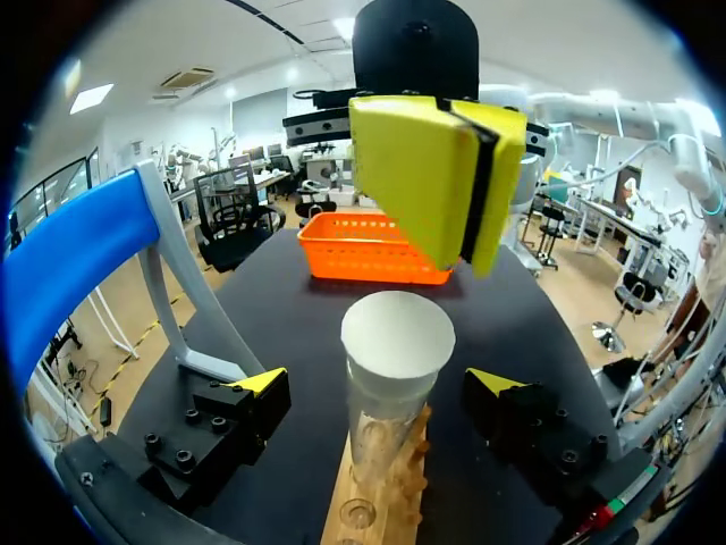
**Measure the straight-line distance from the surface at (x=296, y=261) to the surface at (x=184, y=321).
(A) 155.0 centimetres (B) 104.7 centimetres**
(A)

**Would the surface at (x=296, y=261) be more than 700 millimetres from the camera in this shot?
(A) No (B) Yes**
(A)

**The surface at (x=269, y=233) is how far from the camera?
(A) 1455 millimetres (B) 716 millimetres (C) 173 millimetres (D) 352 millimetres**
(A)

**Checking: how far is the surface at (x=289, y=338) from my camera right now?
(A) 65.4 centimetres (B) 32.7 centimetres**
(B)

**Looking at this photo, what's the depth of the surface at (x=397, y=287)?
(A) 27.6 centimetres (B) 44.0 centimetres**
(B)

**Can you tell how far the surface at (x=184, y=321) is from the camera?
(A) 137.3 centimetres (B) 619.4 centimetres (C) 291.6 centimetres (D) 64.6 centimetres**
(A)

